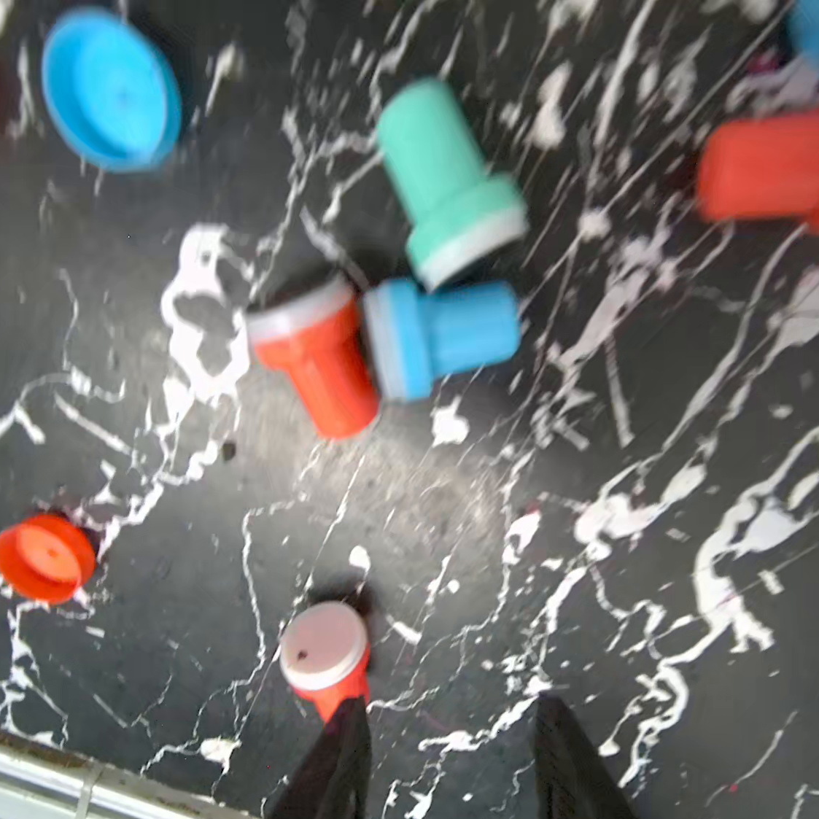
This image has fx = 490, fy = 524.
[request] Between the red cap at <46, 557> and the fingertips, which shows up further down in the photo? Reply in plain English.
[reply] In the photo, the fingertips appear further down.
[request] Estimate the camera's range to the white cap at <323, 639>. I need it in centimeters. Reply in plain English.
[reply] Depth: 14.9 cm.
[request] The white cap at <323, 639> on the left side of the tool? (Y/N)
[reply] Y
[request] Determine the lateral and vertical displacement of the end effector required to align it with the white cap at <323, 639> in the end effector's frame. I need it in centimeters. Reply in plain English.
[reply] It's 4.1 cm left and 2.9 cm down in the gripper's frame.
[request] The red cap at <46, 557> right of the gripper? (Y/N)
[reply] N
